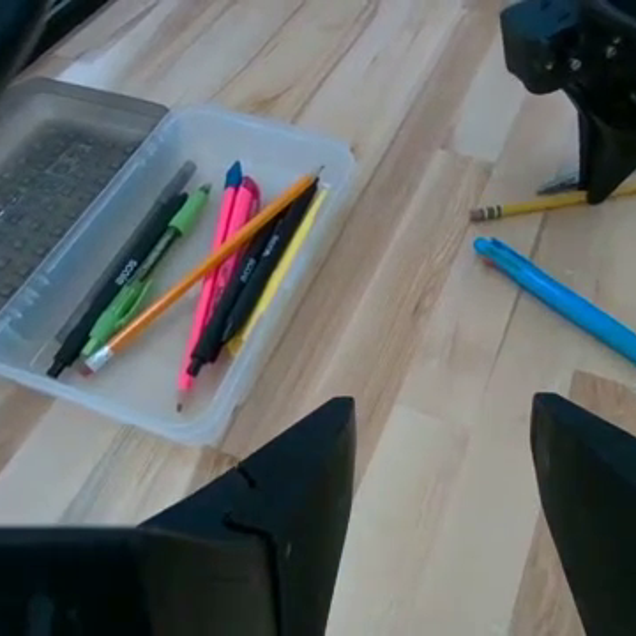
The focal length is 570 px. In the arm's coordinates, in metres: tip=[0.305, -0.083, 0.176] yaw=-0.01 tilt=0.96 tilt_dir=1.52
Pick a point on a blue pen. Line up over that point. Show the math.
Blue pen: at (537, 283)
Spot straight below the gripper: (398, 597)
Error right in the image ≈ 0.084 m
Error up in the image ≈ 0.170 m
Image right, in the arm's axes = (cos(yaw), sin(yaw)) = (cos(-0.01), sin(-0.01)) = (1.000, -0.010)
Image up, in the arm's axes = (-sin(yaw), cos(yaw)) = (0.010, 1.000)
Move = error right × image right + error up × image up = 0.084 × (1.000, -0.010) + 0.170 × (0.010, 1.000) = (0.086, 0.169) m
Goal = tip + move = (0.305, -0.083) + (0.086, 0.169) = (0.391, 0.086) m
Length of the move = √(0.086² + 0.169²) = 0.190 m
Lined up before the move (within 0.02 m)? 0.190 ≥ 0.02, so no
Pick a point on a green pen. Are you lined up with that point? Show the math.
Green pen: at (126, 306)
Spot straight below the gripper: (398, 597)
Error right in the image ≈ -0.160 m
Error up in the image ≈ 0.153 m
Image right, in the arm's axes = (cos(yaw), sin(yaw)) = (cos(-0.01), sin(-0.01)) = (1.000, -0.010)
Image up, in the arm's axes = (-sin(yaw), cos(yaw)) = (0.010, 1.000)
Move = error right × image right + error up × image up = -0.160 × (1.000, -0.010) + 0.153 × (0.010, 1.000) = (-0.158, 0.155) m
Goal = tip + move = (0.305, -0.083) + (-0.158, 0.155) = (0.147, 0.072) m
Length of the move = √((-0.158)² + 0.155²) = 0.221 m
Lined up (within 0.02 m)? 0.221 ≥ 0.02, so no
